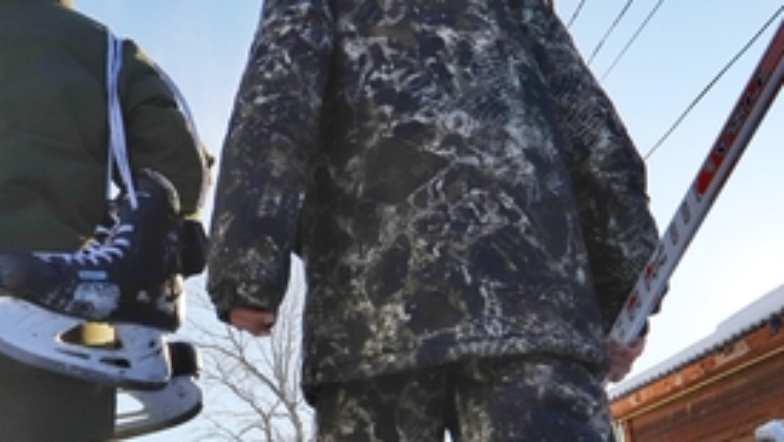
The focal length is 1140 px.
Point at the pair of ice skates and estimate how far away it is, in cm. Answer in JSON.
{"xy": [112, 309], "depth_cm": 157.2}
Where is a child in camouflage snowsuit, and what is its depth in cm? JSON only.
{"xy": [474, 352], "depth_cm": 149.1}
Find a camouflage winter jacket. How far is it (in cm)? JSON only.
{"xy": [426, 149], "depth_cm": 162.6}
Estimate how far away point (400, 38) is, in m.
1.702
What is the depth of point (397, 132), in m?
1.651
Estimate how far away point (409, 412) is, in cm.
159.8
